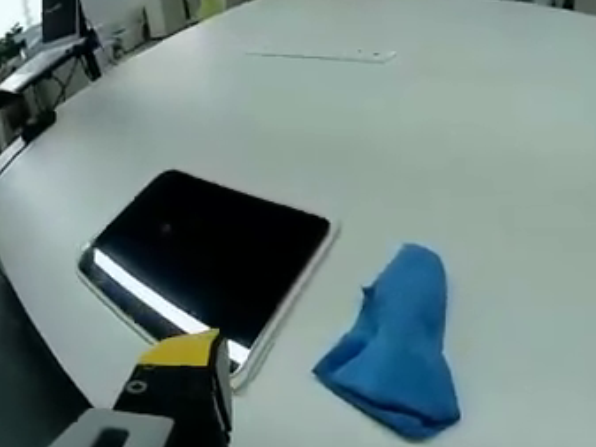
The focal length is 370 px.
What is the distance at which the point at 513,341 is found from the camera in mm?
198

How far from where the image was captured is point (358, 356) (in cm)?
20.8

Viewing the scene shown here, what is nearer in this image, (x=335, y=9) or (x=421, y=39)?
(x=421, y=39)

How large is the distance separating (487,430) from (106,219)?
0.39 m

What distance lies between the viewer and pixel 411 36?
0.61 metres

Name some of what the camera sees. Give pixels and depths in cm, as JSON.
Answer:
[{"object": "table", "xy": [568, 168], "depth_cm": 28.9}]

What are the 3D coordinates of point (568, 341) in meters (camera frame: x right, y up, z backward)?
(0.164, -0.084, -0.183)

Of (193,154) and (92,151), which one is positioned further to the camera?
(92,151)

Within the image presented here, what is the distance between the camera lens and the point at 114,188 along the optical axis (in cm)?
41.3

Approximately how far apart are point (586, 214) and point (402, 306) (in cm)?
19.0

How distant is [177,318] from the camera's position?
0.856ft

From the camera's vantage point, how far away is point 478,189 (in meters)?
0.30

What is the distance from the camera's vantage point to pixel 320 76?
52.1 centimetres

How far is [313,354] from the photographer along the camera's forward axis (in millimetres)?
227

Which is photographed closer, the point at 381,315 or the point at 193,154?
the point at 381,315

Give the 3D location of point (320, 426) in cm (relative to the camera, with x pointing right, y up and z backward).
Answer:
(0.5, -11.8, -19.4)

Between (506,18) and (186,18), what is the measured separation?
4355 millimetres
